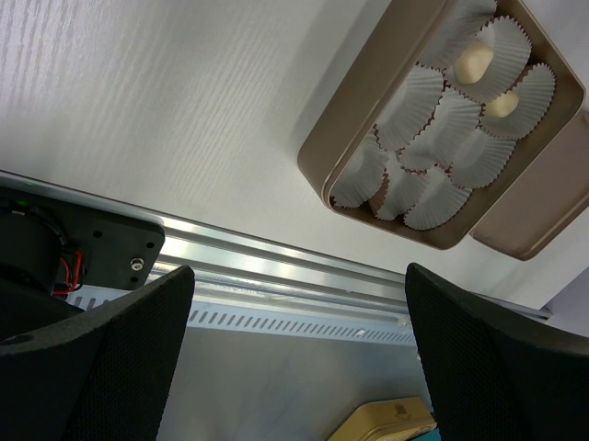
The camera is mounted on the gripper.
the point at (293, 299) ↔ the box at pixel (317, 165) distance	194 millimetres.
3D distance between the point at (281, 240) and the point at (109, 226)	153 millimetres.
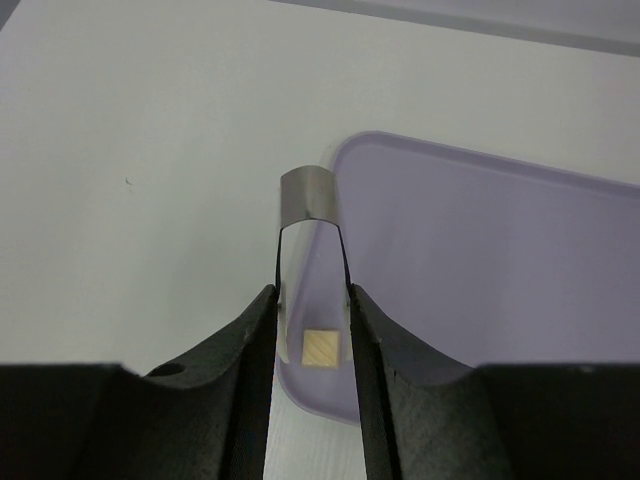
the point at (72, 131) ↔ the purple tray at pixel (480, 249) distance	363 millimetres.
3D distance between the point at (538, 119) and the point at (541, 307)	168 millimetres.
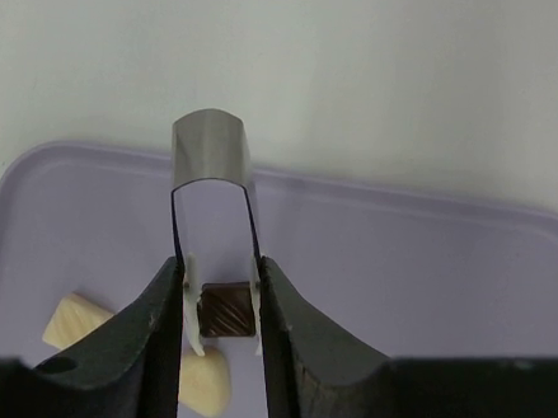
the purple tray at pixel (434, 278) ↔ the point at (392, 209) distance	40 millimetres.
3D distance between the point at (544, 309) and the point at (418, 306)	61 millimetres.
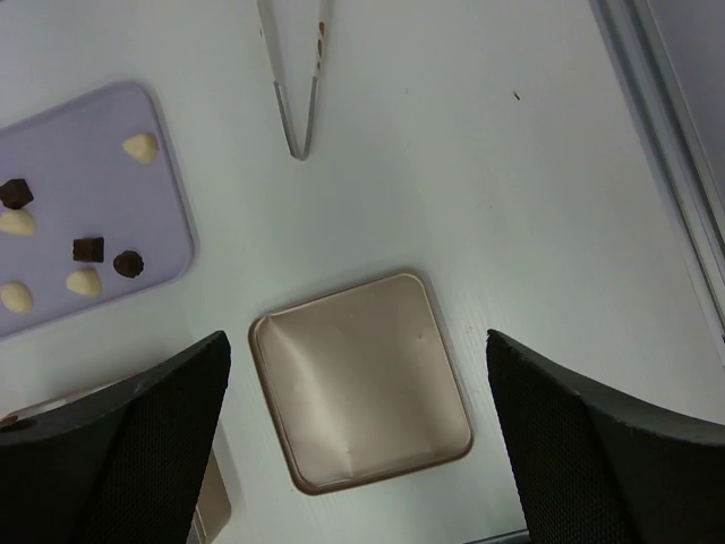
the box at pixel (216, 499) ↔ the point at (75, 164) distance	385 millimetres.
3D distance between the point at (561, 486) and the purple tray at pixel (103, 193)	515 millimetres.
